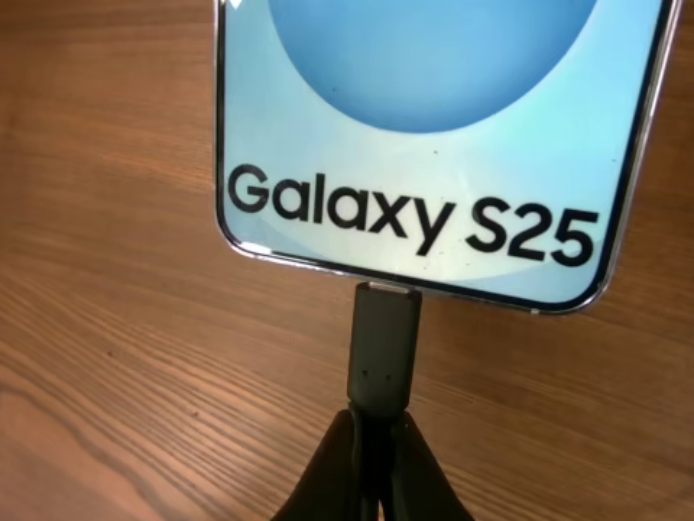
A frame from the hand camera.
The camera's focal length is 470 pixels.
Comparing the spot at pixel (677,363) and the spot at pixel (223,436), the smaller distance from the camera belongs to the spot at pixel (677,363).
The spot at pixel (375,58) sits 6.9cm from the camera.
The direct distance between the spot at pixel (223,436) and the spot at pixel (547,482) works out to 22.9cm.
